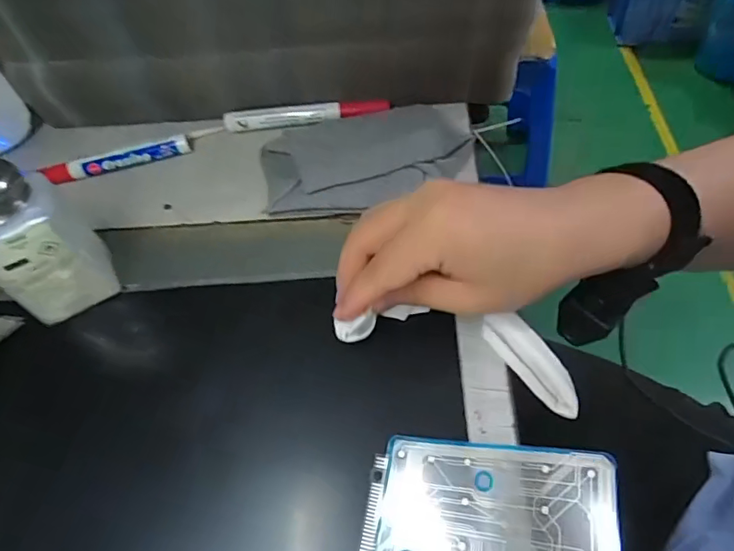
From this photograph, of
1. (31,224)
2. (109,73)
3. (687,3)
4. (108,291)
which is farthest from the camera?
(687,3)

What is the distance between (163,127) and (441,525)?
0.422 m

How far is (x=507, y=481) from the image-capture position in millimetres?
232

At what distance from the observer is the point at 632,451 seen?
1.425ft

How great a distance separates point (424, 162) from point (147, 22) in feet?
0.751

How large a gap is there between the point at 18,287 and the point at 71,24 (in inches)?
8.21

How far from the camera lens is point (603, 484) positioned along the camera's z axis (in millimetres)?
211

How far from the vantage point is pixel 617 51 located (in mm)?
2188

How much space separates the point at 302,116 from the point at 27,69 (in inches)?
8.98

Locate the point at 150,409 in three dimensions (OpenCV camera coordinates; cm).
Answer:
(-18.2, 11.2, 41.9)

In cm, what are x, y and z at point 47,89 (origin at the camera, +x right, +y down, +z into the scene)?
(-27.3, -15.9, 42.6)

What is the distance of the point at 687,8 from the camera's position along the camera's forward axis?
2009 millimetres

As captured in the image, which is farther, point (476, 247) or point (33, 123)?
point (33, 123)

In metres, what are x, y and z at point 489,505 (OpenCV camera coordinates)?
(0.057, 0.107, 0.232)

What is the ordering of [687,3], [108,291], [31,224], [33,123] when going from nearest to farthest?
[31,224] < [108,291] < [33,123] < [687,3]

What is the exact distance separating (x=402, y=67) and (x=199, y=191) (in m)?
0.271

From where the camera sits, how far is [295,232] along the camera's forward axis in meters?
0.378

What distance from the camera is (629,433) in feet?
1.447

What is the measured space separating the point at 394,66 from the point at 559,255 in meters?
0.223

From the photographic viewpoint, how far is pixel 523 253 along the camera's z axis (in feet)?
0.811

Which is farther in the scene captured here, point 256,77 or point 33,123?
point 33,123

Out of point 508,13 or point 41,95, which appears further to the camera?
point 41,95

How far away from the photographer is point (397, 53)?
38.0 centimetres
